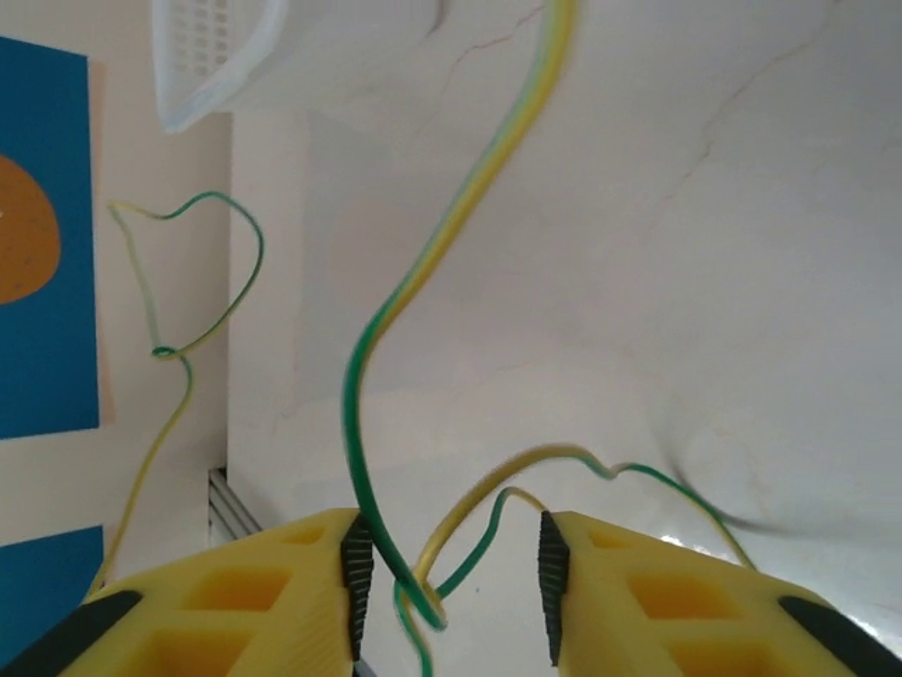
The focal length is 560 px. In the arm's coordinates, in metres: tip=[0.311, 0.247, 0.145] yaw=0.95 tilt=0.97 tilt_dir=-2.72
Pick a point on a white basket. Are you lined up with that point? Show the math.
White basket: pixel (202, 50)
Going straight down, the gripper lands at: (782, 437)
Offset right in the picture ≈ -0.373 m
Offset up in the picture ≈ 0.238 m
Picture right, in the arm's axes = (cos(yaw), sin(yaw)) = (cos(0.95), sin(0.95)) = (0.582, 0.813)
Picture up, in the arm's axes = (-sin(yaw), cos(yaw)) = (-0.813, 0.582)
Move = offset right · picture right + offset up · picture up = -0.373 · (0.582, 0.813) + 0.238 · (-0.813, 0.582) = (-0.411, -0.165) m
New position = tip + move = (0.311, 0.247) + (-0.411, -0.165) = (-0.100, 0.082) m
Distance to move = √((-0.411)² + (-0.165)²) = 0.443 m
Lined up (within 0.02 m)? 0.443 ≥ 0.02, so no
